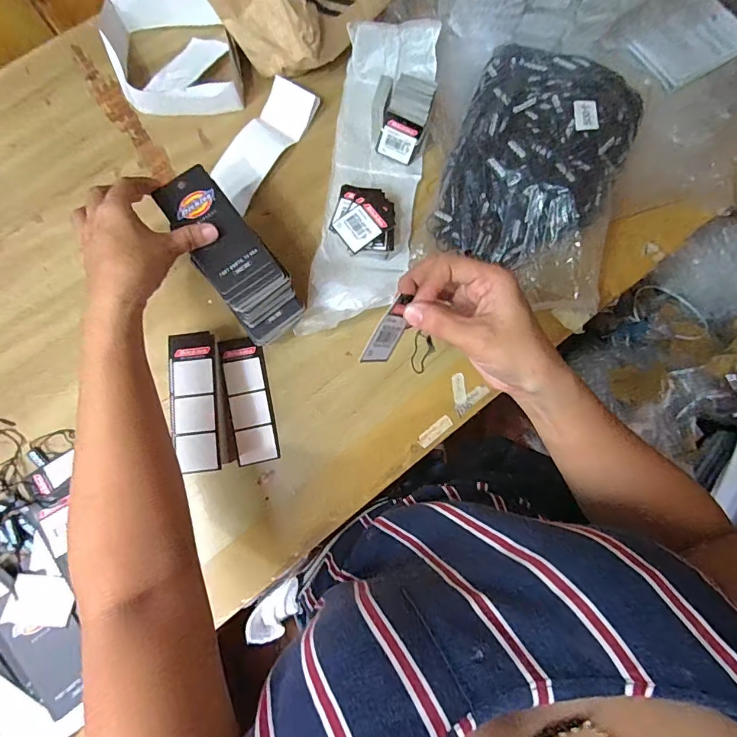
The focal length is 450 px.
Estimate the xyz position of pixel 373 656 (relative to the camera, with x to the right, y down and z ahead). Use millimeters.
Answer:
(2, 131, 203)

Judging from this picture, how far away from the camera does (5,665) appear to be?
1.195 feet

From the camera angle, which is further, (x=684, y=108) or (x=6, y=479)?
(x=684, y=108)

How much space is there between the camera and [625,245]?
45.9cm

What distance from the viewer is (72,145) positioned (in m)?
0.48

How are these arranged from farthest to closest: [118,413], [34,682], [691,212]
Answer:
[691,212] → [34,682] → [118,413]

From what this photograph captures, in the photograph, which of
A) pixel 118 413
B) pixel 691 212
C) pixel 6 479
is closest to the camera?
pixel 118 413

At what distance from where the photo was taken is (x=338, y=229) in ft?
1.37

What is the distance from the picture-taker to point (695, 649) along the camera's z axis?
178 mm

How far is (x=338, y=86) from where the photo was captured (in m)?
0.48

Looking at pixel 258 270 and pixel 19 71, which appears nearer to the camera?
pixel 258 270

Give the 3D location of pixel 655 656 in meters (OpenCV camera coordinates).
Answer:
(0.115, 0.115, 0.179)

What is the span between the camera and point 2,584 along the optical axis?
384 millimetres

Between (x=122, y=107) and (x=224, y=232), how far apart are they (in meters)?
0.26

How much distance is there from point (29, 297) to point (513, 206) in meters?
0.48

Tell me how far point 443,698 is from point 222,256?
0.33 meters

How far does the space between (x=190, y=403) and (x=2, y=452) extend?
0.627 feet

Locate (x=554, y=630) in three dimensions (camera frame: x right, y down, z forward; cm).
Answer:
(8.2, 11.6, 19.7)

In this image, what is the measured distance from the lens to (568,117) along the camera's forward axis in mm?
416

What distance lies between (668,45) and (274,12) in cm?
42.3

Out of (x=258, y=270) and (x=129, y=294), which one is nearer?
(x=129, y=294)

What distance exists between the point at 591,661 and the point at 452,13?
0.59 meters

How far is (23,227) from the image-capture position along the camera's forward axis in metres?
0.46
